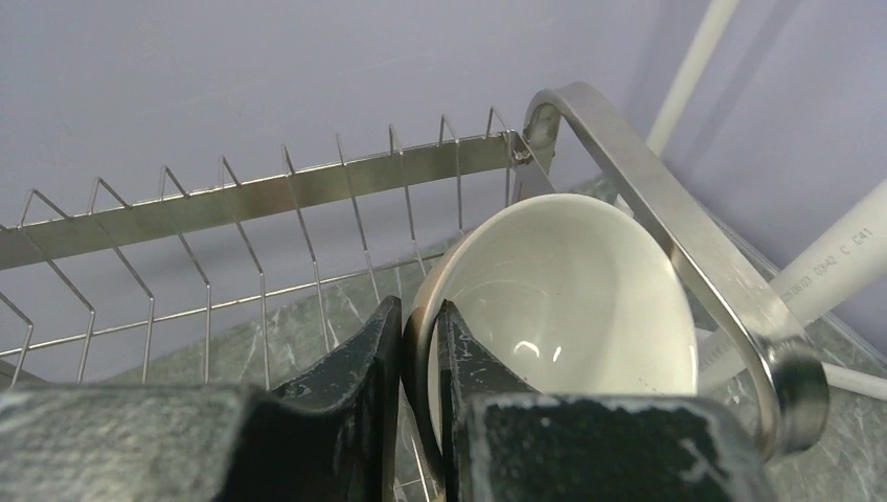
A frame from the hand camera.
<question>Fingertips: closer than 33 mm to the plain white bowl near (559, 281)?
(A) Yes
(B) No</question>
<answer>(B) No</answer>
